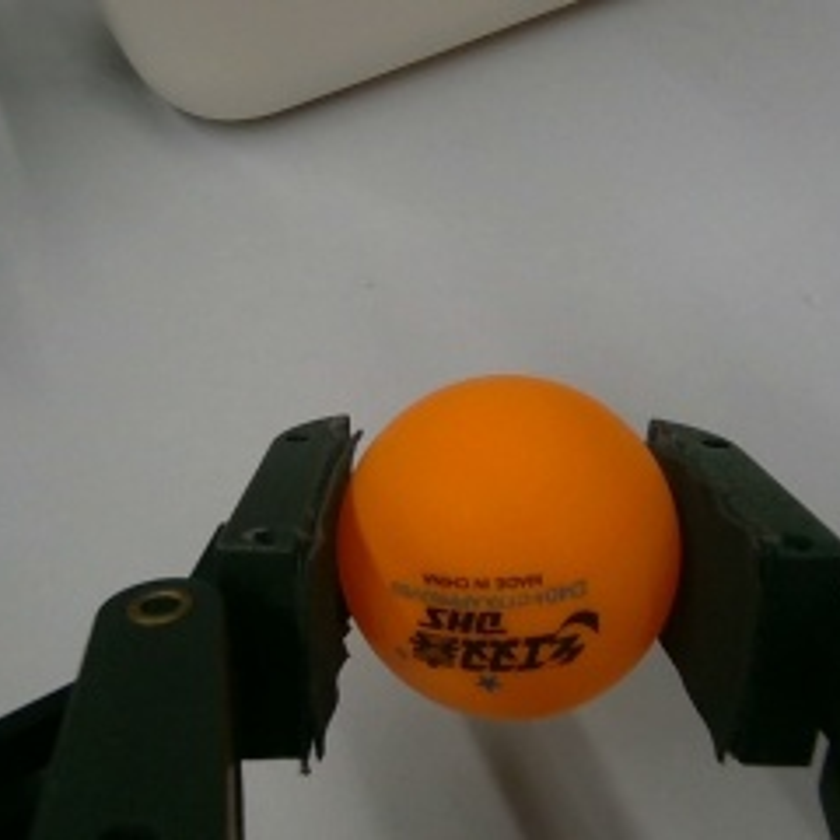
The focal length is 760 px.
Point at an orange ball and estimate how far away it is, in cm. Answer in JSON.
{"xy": [509, 533], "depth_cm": 6.2}
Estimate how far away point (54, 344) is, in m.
0.189
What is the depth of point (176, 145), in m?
0.228
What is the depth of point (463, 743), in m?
0.130
